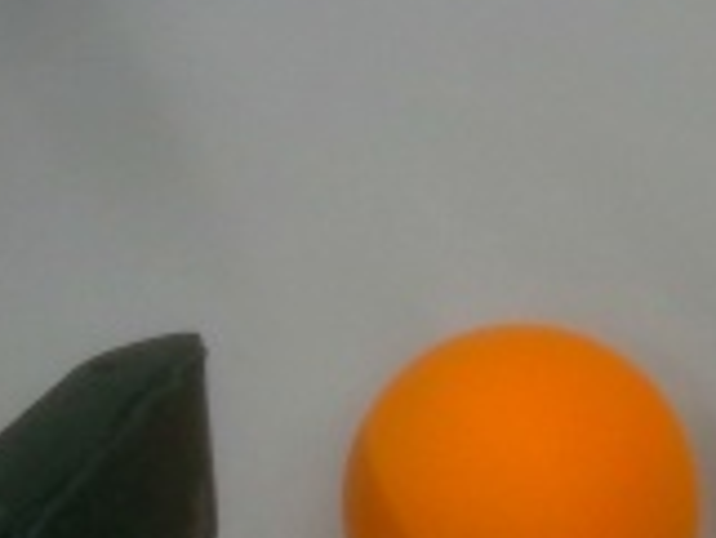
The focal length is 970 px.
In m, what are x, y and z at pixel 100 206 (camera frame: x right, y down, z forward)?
(-0.044, -0.011, 0.178)

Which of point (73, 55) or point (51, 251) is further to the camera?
point (73, 55)

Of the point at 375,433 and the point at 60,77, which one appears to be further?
the point at 60,77

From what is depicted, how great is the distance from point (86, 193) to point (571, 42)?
0.093m

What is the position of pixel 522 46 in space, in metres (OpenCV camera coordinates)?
(0.032, -0.042, 0.183)

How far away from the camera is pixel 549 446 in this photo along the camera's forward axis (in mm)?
94

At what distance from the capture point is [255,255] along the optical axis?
16.5 centimetres

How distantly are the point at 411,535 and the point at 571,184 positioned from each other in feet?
0.266

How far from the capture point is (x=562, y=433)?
0.094 m

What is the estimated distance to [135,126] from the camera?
0.620 ft

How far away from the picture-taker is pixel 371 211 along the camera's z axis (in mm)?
166

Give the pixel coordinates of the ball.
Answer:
(518, 504)

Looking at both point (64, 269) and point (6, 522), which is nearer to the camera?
point (6, 522)

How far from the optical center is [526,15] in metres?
0.188

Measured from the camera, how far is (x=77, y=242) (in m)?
0.174

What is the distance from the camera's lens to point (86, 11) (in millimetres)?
212

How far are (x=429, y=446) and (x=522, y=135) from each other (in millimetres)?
84

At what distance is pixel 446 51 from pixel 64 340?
8.6cm
